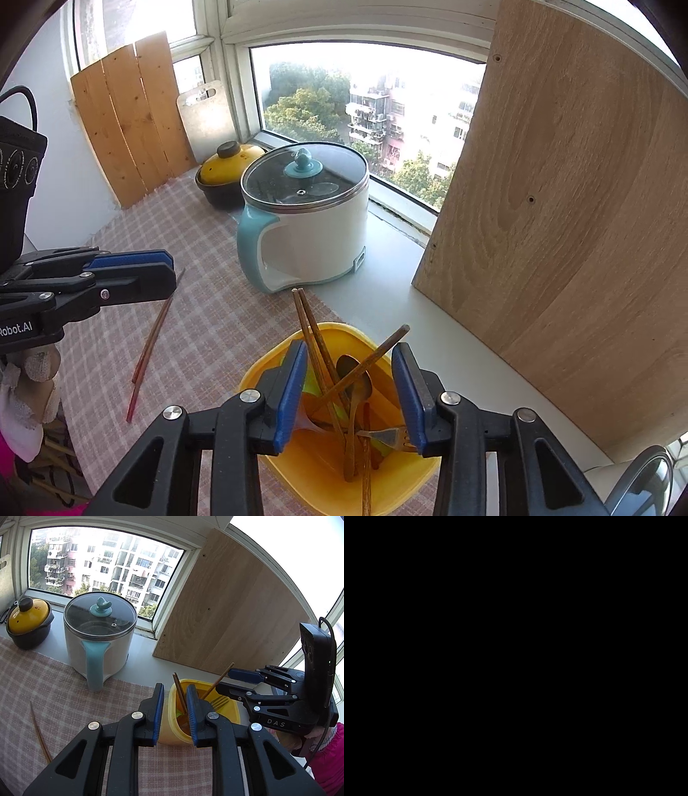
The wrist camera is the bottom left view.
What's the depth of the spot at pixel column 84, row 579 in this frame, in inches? 15.0 inches
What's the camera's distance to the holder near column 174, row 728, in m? 0.190 metres
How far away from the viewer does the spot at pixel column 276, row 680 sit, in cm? 16.5 centimetres
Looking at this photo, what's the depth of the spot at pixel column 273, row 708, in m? 0.114 metres
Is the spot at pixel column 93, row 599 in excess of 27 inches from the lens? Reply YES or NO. NO
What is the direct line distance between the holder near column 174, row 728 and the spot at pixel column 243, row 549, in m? 0.420 metres
